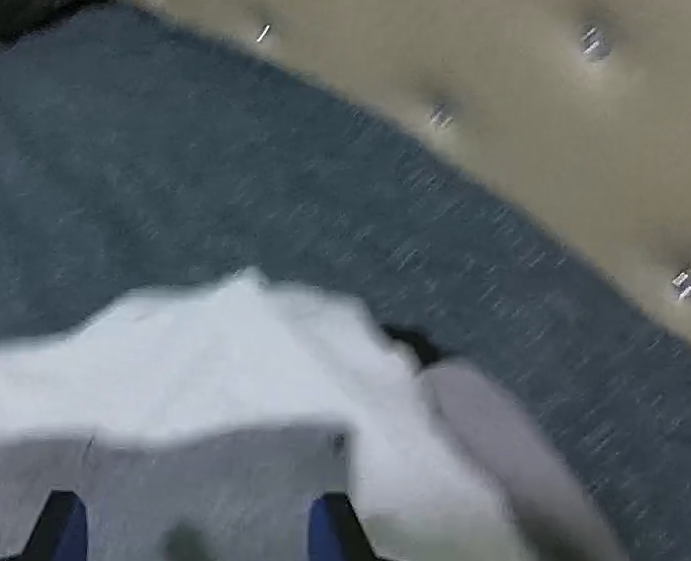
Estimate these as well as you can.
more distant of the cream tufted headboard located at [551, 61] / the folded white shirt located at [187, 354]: the cream tufted headboard
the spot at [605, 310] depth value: 324 millimeters
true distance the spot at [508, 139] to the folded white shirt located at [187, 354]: 249 millimeters
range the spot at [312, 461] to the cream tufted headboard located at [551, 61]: 255 millimeters
